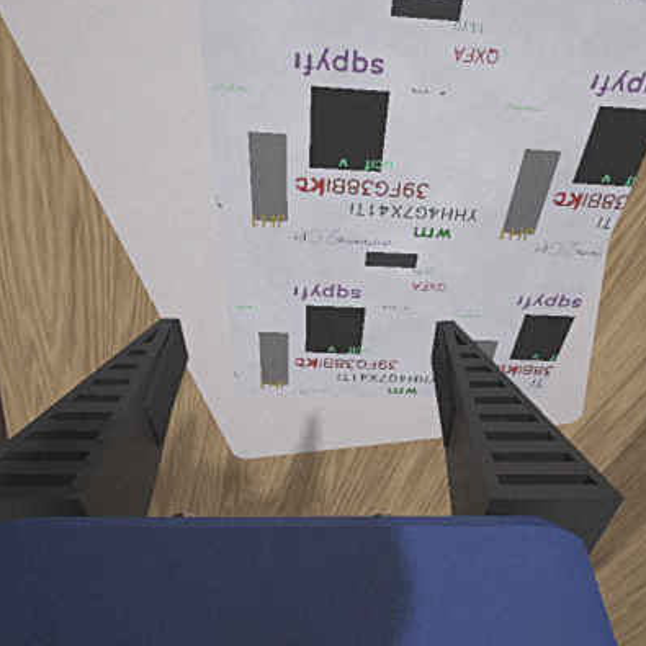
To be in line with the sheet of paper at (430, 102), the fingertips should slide 4.8 centimetres right.
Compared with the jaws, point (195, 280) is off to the left.
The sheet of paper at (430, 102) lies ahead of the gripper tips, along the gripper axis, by 12.7 centimetres.
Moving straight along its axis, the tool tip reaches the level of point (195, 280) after 12.7 centimetres.
